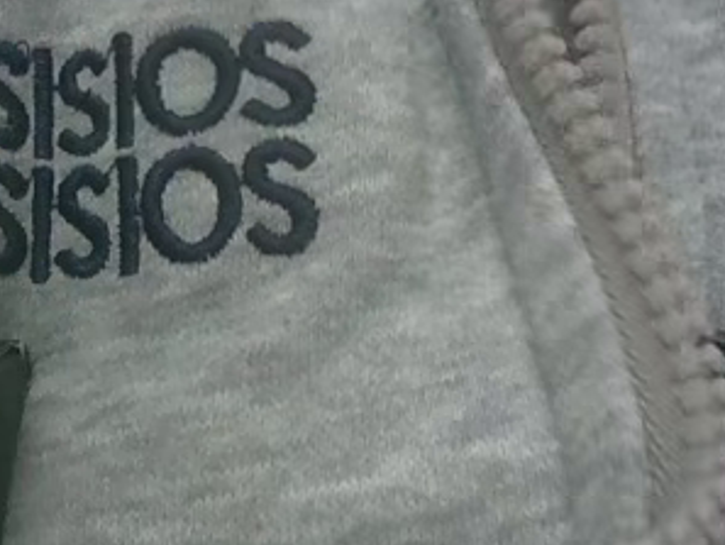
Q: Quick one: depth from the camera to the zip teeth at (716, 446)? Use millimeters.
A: ~84 millimeters
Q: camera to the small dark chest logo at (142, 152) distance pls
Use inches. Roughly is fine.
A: ~4 inches
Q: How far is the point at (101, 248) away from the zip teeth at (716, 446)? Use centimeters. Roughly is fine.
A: ~6 centimeters
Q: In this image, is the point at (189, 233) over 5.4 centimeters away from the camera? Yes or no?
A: yes
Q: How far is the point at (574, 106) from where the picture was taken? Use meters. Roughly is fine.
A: ~0.10 meters
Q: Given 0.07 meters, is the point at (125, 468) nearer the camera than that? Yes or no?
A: no
